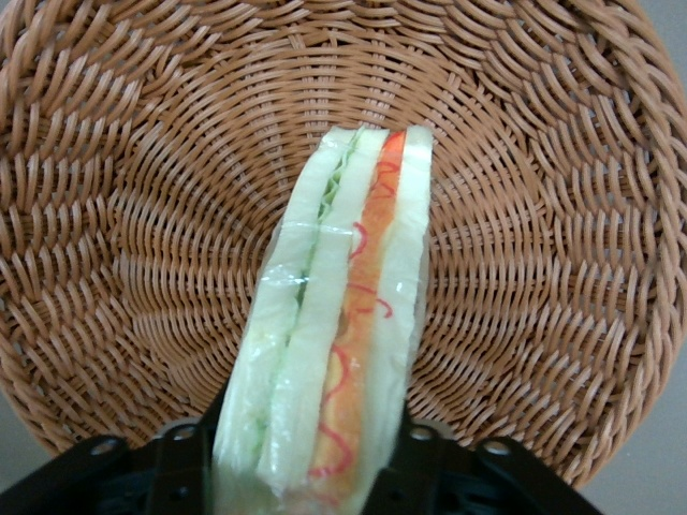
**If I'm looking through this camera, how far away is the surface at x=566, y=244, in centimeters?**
18.9 cm

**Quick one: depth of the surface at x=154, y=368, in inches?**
8.8 in

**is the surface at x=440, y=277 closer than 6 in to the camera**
Nope

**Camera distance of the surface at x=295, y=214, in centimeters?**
14.2 cm

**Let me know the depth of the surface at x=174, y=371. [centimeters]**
22.1 cm

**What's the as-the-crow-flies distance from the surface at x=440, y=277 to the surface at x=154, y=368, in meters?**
0.159 m

